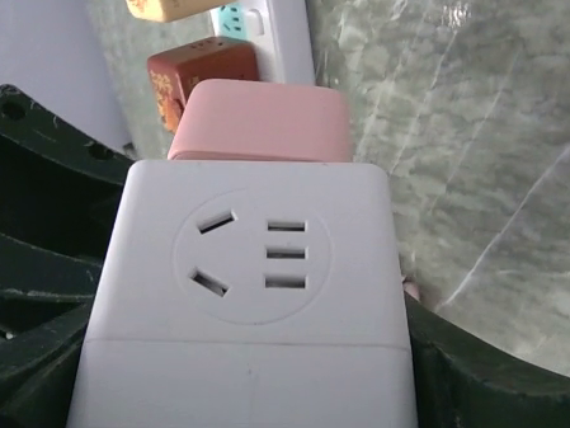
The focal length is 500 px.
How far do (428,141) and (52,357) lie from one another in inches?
9.68

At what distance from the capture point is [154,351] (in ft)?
0.277

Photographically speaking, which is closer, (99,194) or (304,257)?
(304,257)

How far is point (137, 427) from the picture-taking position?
0.078 metres

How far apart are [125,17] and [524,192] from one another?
0.508m

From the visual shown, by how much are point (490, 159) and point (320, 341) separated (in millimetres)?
205

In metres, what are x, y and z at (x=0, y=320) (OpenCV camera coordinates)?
(-0.094, 0.035, 0.162)

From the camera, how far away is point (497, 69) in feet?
0.756

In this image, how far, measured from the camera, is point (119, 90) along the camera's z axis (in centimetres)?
73.9

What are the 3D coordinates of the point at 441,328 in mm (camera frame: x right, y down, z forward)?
(30, 22, 95)

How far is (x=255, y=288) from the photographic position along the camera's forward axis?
9.1 centimetres

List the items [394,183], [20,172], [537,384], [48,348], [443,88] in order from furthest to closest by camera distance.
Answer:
[394,183], [443,88], [20,172], [48,348], [537,384]

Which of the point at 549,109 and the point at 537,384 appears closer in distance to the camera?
the point at 537,384

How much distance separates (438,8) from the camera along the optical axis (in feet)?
0.791

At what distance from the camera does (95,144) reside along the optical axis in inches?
7.53

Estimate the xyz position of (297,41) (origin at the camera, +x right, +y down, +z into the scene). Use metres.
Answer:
(0.008, -0.111, 0.319)

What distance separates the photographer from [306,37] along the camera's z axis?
0.321 m

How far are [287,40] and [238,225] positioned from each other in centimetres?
24.3

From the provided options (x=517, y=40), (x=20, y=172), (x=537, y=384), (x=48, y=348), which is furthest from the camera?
(x=517, y=40)

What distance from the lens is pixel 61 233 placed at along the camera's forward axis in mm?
196

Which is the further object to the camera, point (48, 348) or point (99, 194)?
point (99, 194)

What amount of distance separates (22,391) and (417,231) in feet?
0.951
